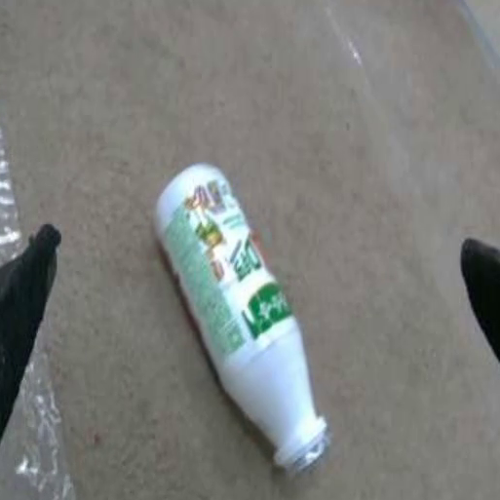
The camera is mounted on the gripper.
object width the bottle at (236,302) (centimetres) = 5
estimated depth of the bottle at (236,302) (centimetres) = 27
